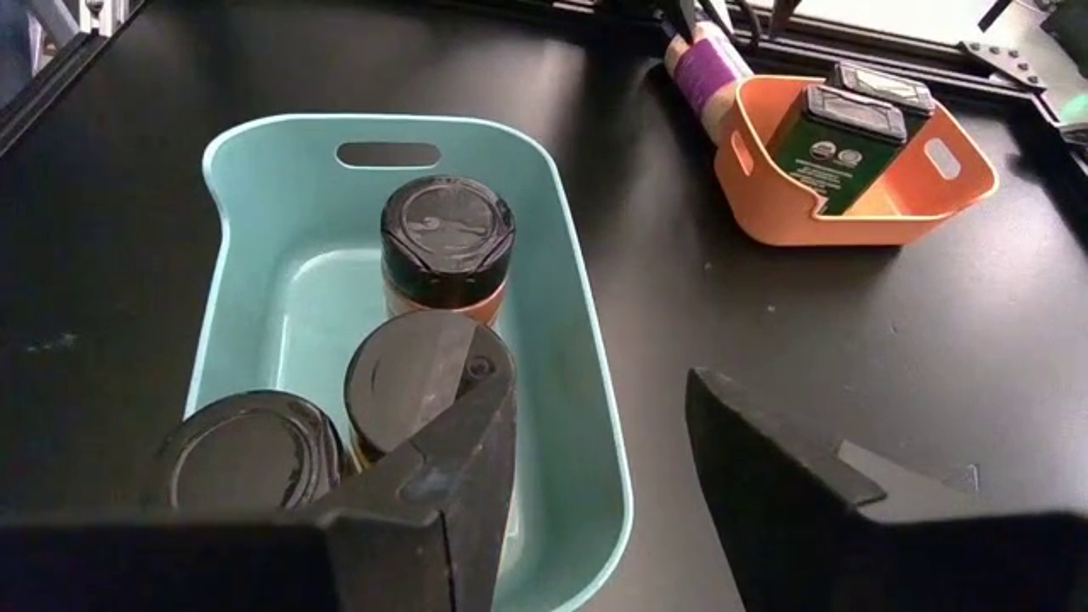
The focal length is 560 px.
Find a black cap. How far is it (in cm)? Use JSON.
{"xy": [447, 218], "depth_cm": 17.9}
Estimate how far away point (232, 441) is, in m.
0.134
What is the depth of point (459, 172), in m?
0.274
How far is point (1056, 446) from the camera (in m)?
0.301
